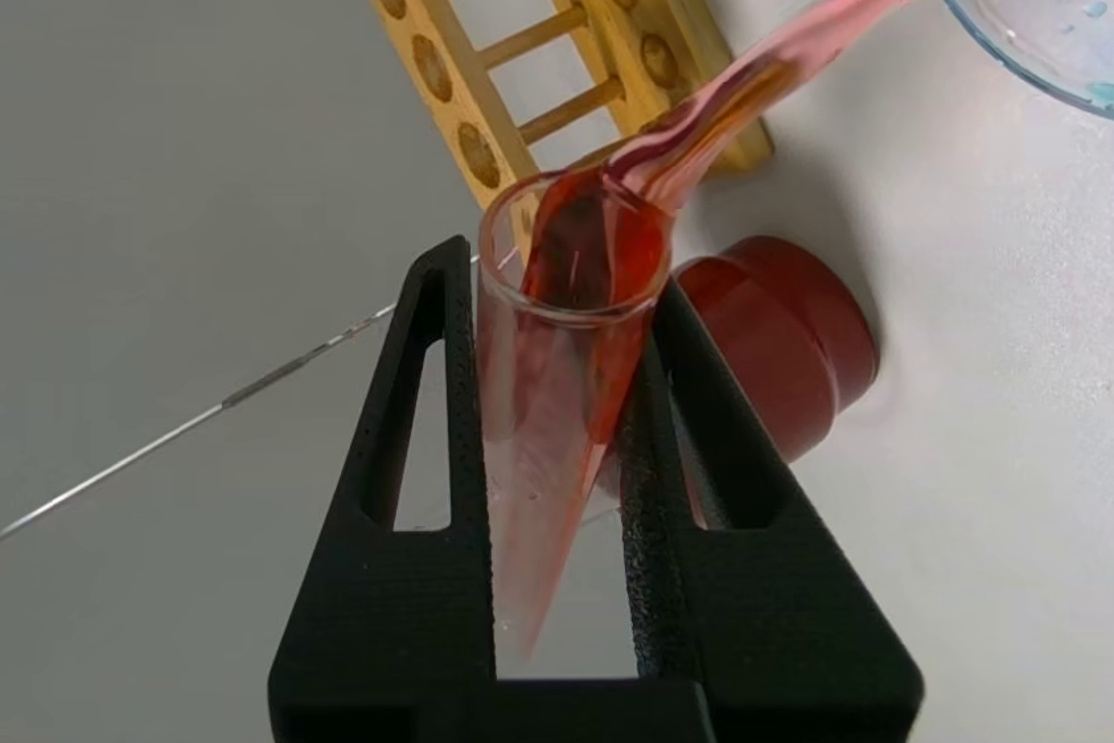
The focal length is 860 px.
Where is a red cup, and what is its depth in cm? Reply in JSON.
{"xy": [777, 308], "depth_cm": 27.5}
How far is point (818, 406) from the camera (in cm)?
27.6
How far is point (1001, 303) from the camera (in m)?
0.231
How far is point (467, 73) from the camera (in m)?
0.247
